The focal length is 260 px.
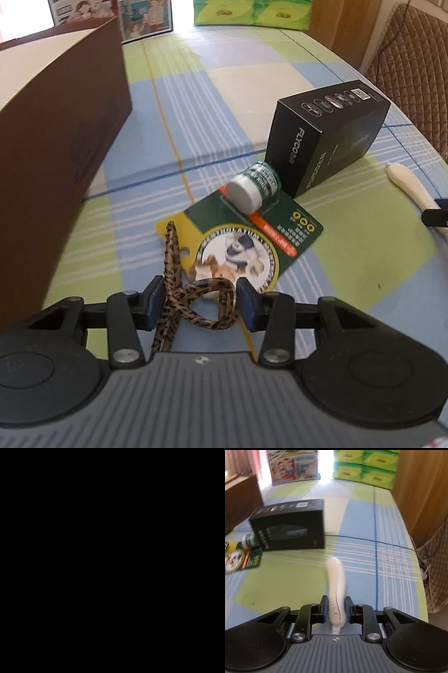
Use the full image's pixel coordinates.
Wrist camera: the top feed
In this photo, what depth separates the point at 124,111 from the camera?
24.6cm

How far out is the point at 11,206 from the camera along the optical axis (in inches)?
4.44

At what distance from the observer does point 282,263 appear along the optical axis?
0.619 ft

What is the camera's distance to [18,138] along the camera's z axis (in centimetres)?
10.7

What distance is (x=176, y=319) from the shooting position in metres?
0.147

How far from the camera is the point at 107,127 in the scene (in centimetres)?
21.7

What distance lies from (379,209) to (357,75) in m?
0.306

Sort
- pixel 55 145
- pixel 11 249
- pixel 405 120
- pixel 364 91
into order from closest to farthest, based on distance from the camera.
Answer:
pixel 11 249 → pixel 55 145 → pixel 364 91 → pixel 405 120

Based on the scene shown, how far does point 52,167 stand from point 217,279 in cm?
13.6

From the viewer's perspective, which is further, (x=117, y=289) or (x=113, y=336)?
(x=117, y=289)

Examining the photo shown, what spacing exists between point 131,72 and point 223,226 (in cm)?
27.8

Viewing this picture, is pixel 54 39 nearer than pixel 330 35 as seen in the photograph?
Yes

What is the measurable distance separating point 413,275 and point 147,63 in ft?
1.430

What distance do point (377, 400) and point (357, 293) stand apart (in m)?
0.158

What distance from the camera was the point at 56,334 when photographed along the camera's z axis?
0.060 meters

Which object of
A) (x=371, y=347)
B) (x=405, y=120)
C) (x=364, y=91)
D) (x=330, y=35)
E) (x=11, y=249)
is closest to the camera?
(x=371, y=347)

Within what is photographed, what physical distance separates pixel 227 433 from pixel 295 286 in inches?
5.99

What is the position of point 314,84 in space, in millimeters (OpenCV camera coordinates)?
(138, -203, 324)

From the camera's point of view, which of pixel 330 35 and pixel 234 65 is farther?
pixel 330 35

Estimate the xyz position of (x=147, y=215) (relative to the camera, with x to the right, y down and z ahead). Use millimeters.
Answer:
(-61, -7, 201)

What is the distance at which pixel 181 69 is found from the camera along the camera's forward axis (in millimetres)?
316

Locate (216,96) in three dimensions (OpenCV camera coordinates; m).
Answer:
(-0.007, -0.153, 0.284)

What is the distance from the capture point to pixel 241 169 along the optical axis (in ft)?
0.761
